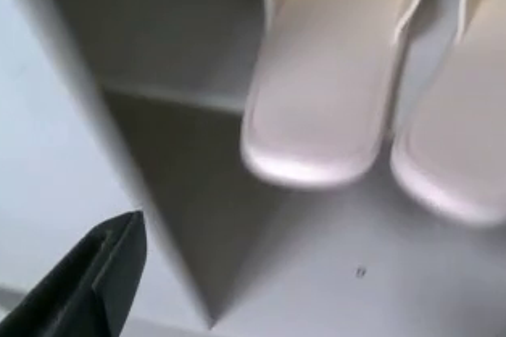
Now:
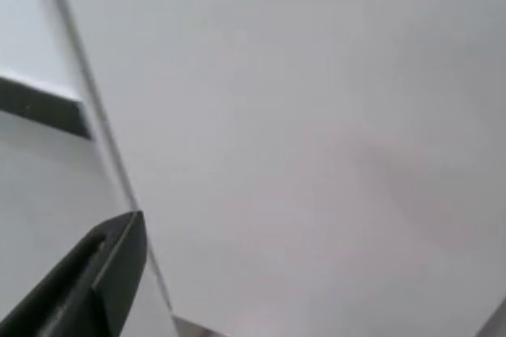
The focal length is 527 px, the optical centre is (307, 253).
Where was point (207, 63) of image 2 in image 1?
out of view
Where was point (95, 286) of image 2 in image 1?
on the gripper
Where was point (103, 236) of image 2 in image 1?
on the gripper
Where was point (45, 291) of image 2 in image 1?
on the gripper
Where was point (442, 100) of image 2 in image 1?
out of view
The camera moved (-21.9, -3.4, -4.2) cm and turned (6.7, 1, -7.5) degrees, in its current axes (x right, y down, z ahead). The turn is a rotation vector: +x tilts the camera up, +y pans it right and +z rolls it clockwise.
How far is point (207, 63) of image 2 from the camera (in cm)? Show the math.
Same point in image 1: out of view, so can't triangulate
Estimated depth ≈ 26.3 cm
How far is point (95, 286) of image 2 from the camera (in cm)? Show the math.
Same point in image 1: it moves with the camera, so can't triangulate
Estimated depth ≈ 10.2 cm
